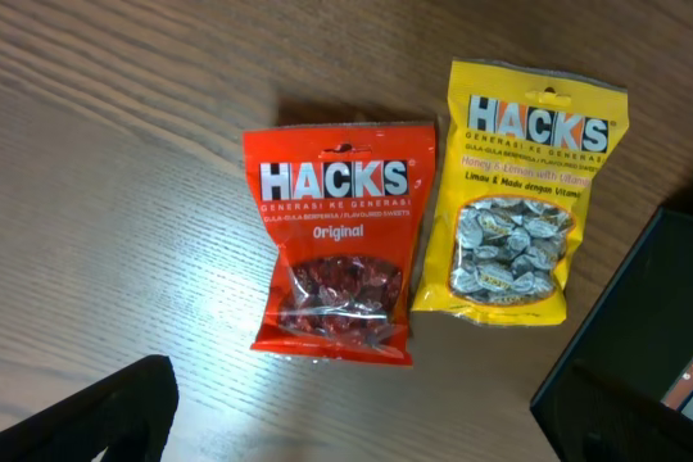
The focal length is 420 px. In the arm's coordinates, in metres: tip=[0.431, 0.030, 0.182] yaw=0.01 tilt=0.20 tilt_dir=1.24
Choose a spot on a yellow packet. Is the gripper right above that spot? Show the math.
Yellow packet: pixel (538, 126)
Going straight down, the gripper lands at: (343, 217)
Error right in the picture ≈ 0.119 m
Error up in the picture ≈ 0.054 m
Picture right, in the arm's axes = (cos(yaw), sin(yaw)) = (cos(0.01), sin(0.01)) = (1.000, 0.010)
Picture up, in the arm's axes = (-sin(yaw), cos(yaw)) = (-0.010, 1.000)
Move = error right × picture right + error up × picture up = 0.119 × (1.000, 0.010) + 0.054 × (-0.010, 1.000) = (0.118, 0.055) m
Target = tip + move = (0.431, 0.030) + (0.118, 0.055) = (0.549, 0.085) m
Distance to move = √(0.118² + 0.055²) = 0.130 m
Lined up (within 0.02 m)? 0.130 ≥ 0.02, so no
